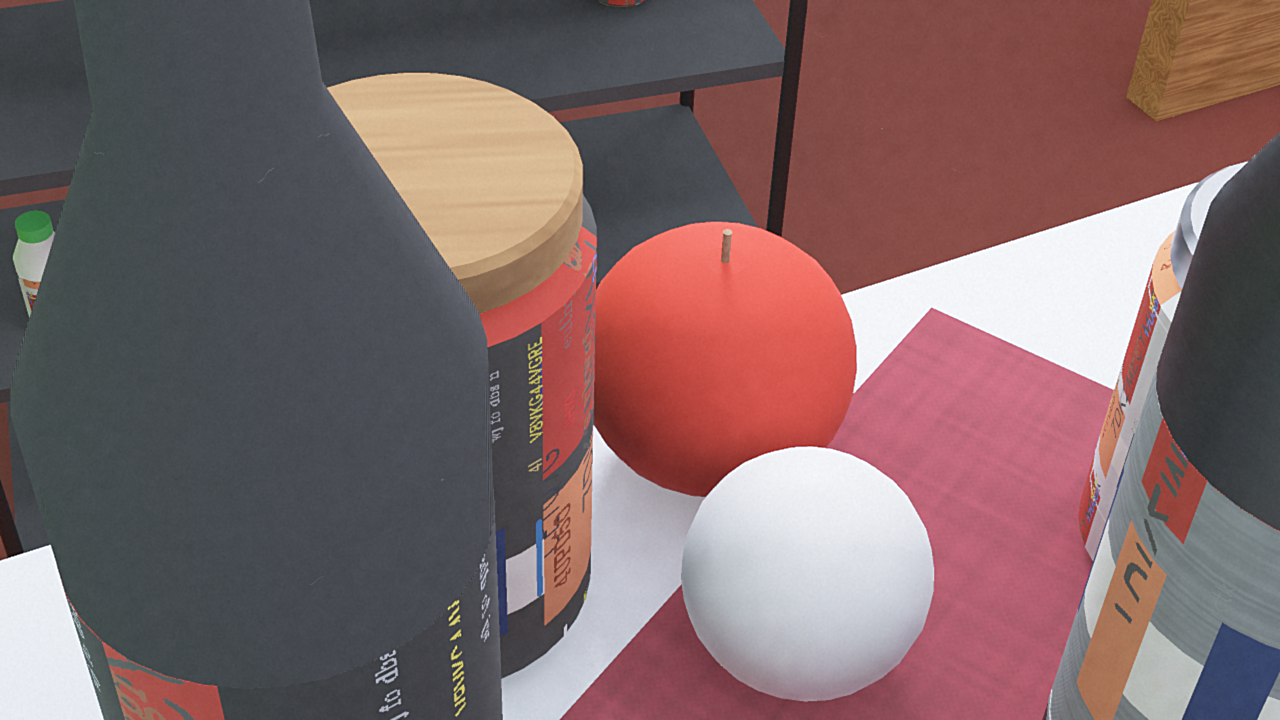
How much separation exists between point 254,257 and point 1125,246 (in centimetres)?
43.1

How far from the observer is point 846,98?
2.33 metres

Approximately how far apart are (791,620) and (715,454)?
0.07m

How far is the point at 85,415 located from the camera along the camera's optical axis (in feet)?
0.82

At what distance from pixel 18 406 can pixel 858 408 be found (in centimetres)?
32.2

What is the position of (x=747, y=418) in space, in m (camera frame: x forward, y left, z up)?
(0.465, -0.029, -0.016)

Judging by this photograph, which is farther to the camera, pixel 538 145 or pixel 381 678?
pixel 538 145

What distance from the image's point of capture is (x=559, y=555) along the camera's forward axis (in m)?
0.44

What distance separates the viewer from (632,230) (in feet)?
5.66

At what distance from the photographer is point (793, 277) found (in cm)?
47.7

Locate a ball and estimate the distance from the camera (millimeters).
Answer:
(807, 574), 417 millimeters

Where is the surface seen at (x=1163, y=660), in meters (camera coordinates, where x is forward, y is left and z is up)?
(0.346, -0.105, -0.060)

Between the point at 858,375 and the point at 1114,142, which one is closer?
the point at 858,375

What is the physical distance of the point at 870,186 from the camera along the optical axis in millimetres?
2185

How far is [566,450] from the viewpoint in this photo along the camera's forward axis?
1.371 feet

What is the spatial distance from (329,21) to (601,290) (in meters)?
1.16

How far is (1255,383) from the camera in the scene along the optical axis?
29.7 centimetres

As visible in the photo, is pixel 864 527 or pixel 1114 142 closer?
pixel 864 527
